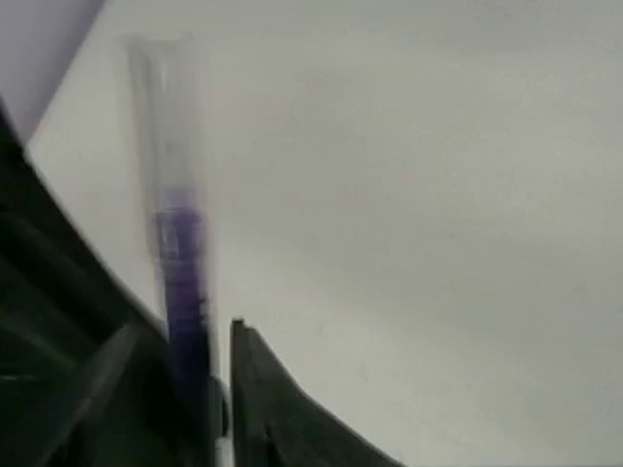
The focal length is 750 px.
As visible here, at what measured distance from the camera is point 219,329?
1.416 feet

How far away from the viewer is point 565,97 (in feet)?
1.162

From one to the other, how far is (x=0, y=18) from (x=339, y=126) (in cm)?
40.7

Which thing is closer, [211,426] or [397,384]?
[211,426]

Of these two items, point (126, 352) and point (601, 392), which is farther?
point (601, 392)

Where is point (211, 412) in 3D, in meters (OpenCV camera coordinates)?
(-0.020, 0.036, 0.148)

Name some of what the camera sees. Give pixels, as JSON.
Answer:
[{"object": "pen", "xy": [179, 226]}]

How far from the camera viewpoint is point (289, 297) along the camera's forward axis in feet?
1.336

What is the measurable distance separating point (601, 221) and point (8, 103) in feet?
1.858

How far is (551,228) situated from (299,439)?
26.2 cm

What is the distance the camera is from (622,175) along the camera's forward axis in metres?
0.322

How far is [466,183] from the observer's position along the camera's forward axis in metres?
0.368

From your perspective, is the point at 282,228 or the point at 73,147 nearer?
the point at 282,228

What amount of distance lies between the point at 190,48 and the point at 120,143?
93 millimetres

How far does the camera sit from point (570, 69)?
35.8 centimetres

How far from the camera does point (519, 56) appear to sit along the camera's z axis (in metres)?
0.380

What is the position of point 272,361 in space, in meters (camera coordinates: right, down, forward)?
(-0.007, 0.021, 0.124)

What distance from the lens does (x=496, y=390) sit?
315 millimetres
